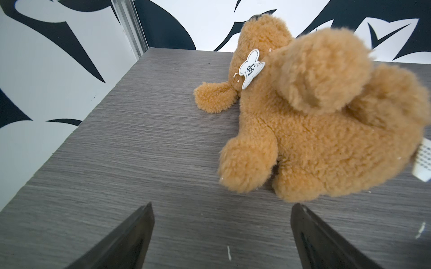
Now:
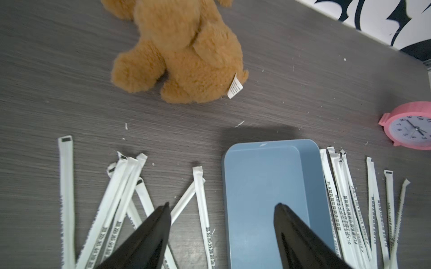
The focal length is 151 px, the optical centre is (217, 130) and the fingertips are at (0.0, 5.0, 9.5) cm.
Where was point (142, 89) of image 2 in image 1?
[258, 185]
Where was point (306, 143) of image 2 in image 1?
out of view
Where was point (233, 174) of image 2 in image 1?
out of view
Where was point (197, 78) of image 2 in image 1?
[352, 153]
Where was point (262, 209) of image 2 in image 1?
out of view
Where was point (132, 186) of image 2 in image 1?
out of view
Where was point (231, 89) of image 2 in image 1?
[421, 162]
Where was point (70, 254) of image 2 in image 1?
out of view
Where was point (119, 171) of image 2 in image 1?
out of view
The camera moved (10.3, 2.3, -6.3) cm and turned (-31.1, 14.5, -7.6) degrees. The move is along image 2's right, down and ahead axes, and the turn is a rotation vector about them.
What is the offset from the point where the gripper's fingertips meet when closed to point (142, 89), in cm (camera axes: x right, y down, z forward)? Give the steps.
In image 1: (258, 185)
Lens distortion: small
Corrected for the turn = (258, 185) rotated by (31.1, -14.5, 7.6) degrees = (215, 102)
Disparity in x = 215 - 142 = 73 px
Pixels from centre = 215 - 217 = -2 px
Depth = (focal length · move right - pixels from centre · move ahead) / disparity = (151 · 10.3 - (-2) · (-6.3)) / 73 = (1555.3 - 12.6) / 73 = 1542.7 / 73 = 21.1 cm
Right of the camera ≈ -10.6 cm
Down from the camera ≈ -5.4 cm
From the fingertips = (right, down, depth) - fingertips = (-10.6, -5.4, 21.1) - (0.0, 5.0, 9.5) = (-10.6, -10.4, 11.6) cm
Between the fingers? no
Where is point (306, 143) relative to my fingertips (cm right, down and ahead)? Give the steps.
In image 1: out of view, so can't triangulate
Estimated depth ≈ 27.7 cm
Right of the camera ≈ 16.2 cm
Down from the camera ≈ 2.2 cm
From the fingertips = (right, down, depth) - fingertips = (16.2, 2.2, 27.7) - (0.0, 5.0, 9.5) = (16.2, -2.8, 18.2) cm
Between the fingers? no
